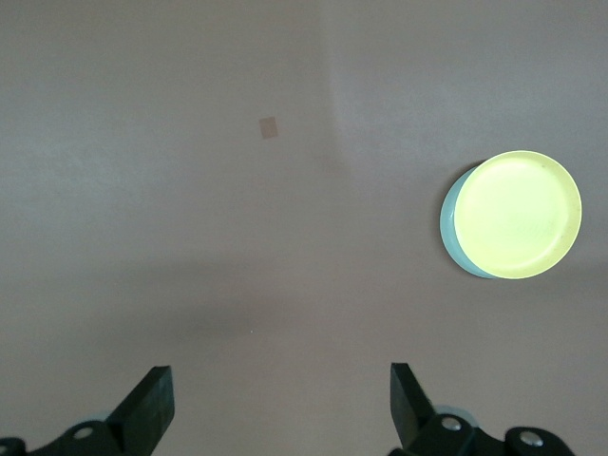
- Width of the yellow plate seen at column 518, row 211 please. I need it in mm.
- 177 mm or so.
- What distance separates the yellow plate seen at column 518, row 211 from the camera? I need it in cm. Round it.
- About 54 cm.
